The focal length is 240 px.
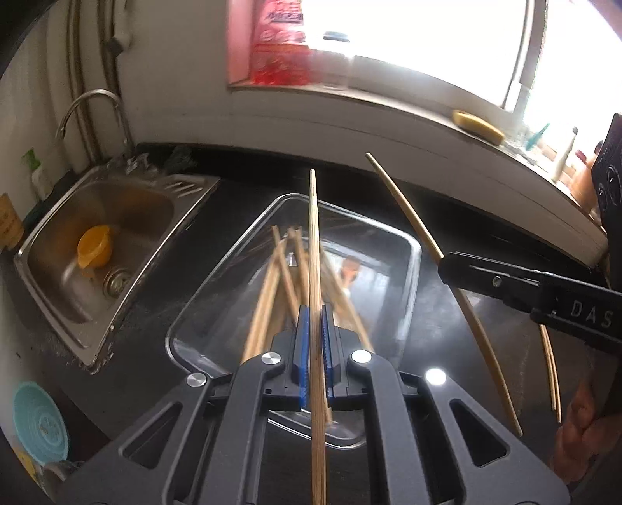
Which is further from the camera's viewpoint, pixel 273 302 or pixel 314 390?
pixel 273 302

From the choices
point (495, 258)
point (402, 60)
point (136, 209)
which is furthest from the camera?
point (136, 209)

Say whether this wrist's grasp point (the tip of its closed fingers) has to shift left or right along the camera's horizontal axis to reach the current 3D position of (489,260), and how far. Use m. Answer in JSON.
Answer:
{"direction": "right", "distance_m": 0.095}

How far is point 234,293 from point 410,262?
0.221m

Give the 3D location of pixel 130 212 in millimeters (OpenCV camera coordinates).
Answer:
(-446, -98, 458)

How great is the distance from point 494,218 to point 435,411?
0.505 meters

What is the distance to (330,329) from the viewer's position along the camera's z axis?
0.098 metres

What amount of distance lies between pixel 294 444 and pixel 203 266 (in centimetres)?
24.4

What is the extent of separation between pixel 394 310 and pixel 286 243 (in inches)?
6.67

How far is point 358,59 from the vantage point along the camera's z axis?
32.6cm

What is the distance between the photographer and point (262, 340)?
0.209 m

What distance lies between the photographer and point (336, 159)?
0.421 m

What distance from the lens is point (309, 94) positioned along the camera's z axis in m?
0.340

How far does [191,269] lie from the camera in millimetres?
293

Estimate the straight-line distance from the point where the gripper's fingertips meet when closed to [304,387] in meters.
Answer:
0.061

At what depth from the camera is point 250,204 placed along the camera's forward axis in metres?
0.388

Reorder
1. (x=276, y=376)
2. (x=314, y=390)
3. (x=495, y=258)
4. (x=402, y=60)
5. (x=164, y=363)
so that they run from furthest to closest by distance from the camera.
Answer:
(x=495, y=258), (x=402, y=60), (x=164, y=363), (x=314, y=390), (x=276, y=376)

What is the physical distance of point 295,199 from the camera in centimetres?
33.9

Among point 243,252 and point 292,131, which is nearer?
point 243,252

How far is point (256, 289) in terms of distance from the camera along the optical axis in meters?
0.284

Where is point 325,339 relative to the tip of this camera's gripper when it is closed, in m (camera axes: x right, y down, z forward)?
(0.006, 0.001, -0.037)

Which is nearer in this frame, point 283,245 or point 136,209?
point 283,245

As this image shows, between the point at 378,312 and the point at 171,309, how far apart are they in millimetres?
256

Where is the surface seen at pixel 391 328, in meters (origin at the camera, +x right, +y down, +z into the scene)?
(0.097, 0.093, 0.267)

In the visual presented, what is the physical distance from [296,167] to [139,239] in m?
0.447

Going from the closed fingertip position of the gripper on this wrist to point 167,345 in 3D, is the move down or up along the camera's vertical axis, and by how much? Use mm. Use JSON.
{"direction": "down", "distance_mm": 52}

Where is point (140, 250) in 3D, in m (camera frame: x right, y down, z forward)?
(-0.435, -0.004, 0.496)
